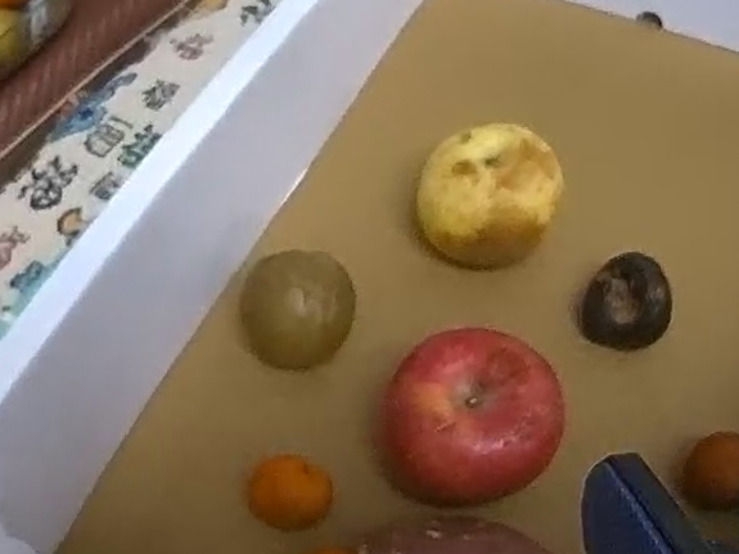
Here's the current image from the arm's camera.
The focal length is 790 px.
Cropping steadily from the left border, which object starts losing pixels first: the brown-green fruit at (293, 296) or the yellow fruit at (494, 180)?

the brown-green fruit

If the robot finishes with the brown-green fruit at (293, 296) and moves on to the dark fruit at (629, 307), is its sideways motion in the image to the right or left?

right

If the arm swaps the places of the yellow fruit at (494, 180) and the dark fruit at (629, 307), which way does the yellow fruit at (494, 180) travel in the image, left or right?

right

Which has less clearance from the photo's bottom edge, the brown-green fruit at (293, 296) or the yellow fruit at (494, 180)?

the brown-green fruit

